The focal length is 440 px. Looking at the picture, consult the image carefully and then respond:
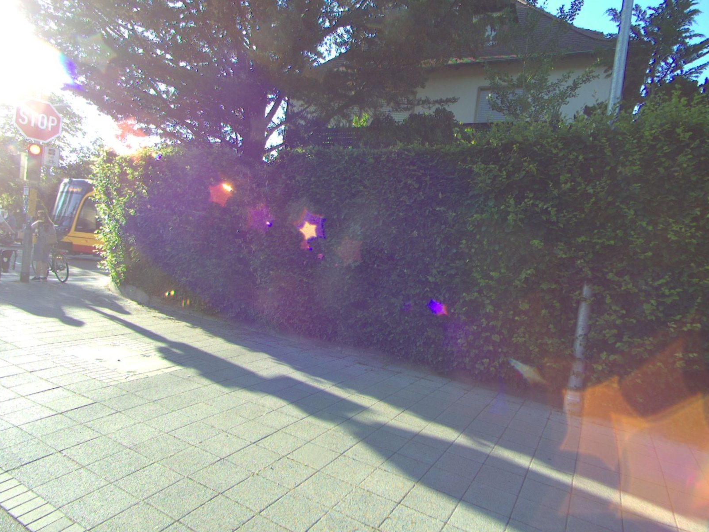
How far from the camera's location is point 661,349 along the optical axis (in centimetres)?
440

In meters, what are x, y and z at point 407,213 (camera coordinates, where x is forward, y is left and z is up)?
(5.71, -0.69, 0.66)

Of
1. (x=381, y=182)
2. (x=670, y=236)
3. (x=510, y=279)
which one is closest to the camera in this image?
(x=670, y=236)

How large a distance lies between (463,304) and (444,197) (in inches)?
51.2

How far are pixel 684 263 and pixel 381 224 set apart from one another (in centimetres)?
330

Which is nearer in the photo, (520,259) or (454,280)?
(520,259)

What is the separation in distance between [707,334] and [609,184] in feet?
5.54

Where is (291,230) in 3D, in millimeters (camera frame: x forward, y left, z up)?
(6563, 941, 505)

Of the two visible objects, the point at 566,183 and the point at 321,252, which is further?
the point at 321,252

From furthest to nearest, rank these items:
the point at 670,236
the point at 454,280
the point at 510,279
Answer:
the point at 454,280
the point at 510,279
the point at 670,236

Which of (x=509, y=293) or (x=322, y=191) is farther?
(x=322, y=191)

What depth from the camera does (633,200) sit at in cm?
449

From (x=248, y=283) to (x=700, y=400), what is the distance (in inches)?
255

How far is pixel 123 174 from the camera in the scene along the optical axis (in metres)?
8.82

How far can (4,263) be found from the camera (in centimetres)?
929

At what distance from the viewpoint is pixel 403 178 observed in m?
5.73

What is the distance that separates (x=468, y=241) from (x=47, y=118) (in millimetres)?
10093

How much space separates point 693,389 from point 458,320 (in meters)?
2.45

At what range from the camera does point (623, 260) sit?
4.59 meters

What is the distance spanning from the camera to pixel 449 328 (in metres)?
5.53

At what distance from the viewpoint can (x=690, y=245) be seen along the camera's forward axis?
167 inches

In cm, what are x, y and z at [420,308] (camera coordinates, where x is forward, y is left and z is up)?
(570, -86, -53)

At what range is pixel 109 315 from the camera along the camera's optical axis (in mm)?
7259
